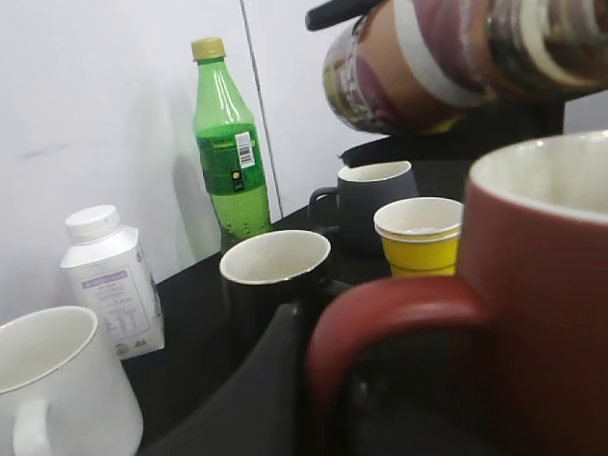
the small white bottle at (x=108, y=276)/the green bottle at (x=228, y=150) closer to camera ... The small white bottle.
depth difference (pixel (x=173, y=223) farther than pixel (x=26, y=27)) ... 12 centimeters.
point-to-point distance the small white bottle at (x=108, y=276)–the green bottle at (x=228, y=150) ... 16 centimeters.
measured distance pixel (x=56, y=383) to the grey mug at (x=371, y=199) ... 31 centimeters.
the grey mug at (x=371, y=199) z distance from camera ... 46 centimeters.
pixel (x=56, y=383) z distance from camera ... 25 centimeters.
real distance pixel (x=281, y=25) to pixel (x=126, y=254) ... 38 centimeters.
